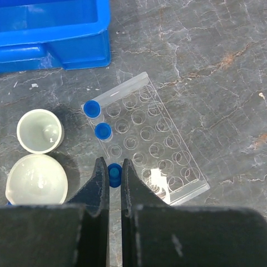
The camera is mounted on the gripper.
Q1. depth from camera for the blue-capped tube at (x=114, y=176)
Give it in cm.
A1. 11.4

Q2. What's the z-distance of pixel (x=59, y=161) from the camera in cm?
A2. 24.4

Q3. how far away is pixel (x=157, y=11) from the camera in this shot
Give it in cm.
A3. 26.5

